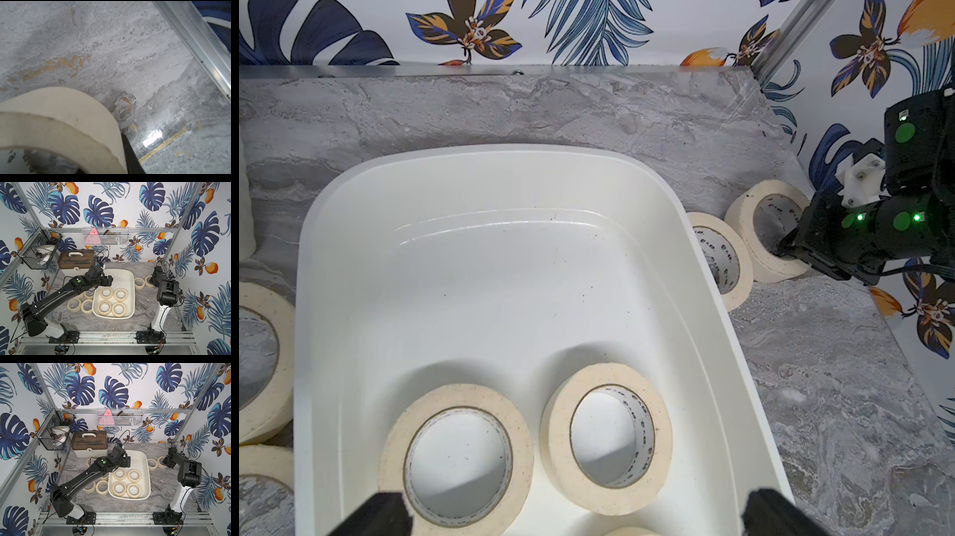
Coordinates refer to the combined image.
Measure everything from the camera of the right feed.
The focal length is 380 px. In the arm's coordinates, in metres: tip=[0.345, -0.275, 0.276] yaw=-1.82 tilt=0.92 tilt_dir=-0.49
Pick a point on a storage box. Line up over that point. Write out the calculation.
Storage box: at (512, 260)
Going straight down, the gripper lands at: (485, 489)
Offset right in the picture ≈ 0.008 m
Offset up in the picture ≈ 0.202 m
Picture right, in the arm's axes = (cos(yaw), sin(yaw)) = (cos(-1.82), sin(-1.82)) = (-0.247, -0.969)
Picture up, in the arm's axes = (-sin(yaw), cos(yaw)) = (0.969, -0.247)
Move = offset right · picture right + offset up · picture up = 0.008 · (-0.247, -0.969) + 0.202 · (0.969, -0.247) = (0.194, -0.058) m
Goal = tip + move = (0.345, -0.275) + (0.194, -0.058) = (0.539, -0.333) m
Distance to move = √(0.194² + (-0.058)²) = 0.202 m
Lined up to begin with (within 0.02 m)? 0.202 ≥ 0.02, so no
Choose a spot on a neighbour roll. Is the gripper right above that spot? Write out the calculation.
Neighbour roll: at (742, 275)
Going straight down, the gripper lands at: (485, 489)
Offset right in the picture ≈ 0.266 m
Offset up in the picture ≈ 0.205 m
Picture right, in the arm's axes = (cos(yaw), sin(yaw)) = (cos(-1.82), sin(-1.82)) = (-0.247, -0.969)
Picture up, in the arm's axes = (-sin(yaw), cos(yaw)) = (0.969, -0.247)
Move = offset right · picture right + offset up · picture up = 0.266 · (-0.247, -0.969) + 0.205 · (0.969, -0.247) = (0.133, -0.308) m
Goal = tip + move = (0.345, -0.275) + (0.133, -0.308) = (0.478, -0.583) m
Distance to move = √(0.133² + (-0.308)²) = 0.335 m
Lined up (within 0.02 m)? 0.335 ≥ 0.02, so no
